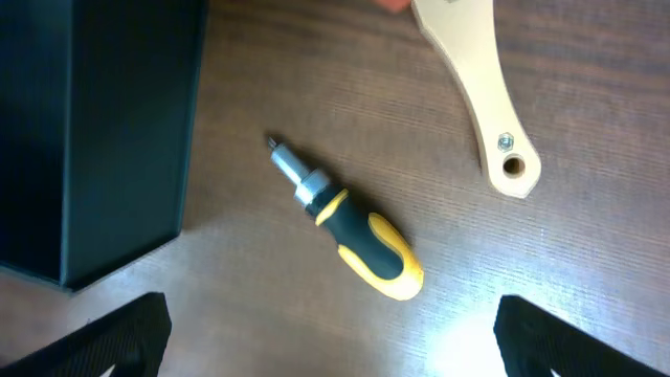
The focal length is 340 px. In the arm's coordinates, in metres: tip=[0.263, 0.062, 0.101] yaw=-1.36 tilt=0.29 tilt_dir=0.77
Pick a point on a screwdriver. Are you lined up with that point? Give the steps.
Screwdriver: at (373, 247)
Where the gripper would land: (359, 224)
Offset right in the image ≈ 0.008 m
Offset up in the image ≈ -0.011 m
Image right, in the arm's axes = (cos(yaw), sin(yaw)) = (cos(-1.36), sin(-1.36)) = (0.209, -0.978)
Image up, in the arm's axes = (-sin(yaw), cos(yaw)) = (0.978, 0.209)
Move = offset right × image right + offset up × image up = 0.008 × (0.209, -0.978) + (-0.011) × (0.978, 0.209) = (-0.009, -0.010) m
Goal = tip + move = (0.263, 0.062) + (-0.009, -0.010) = (0.254, 0.052) m
Length of the move = √((-0.009)² + (-0.010)²) = 0.013 m
Lined up (within 0.02 m)? 0.013 < 0.02, so yes
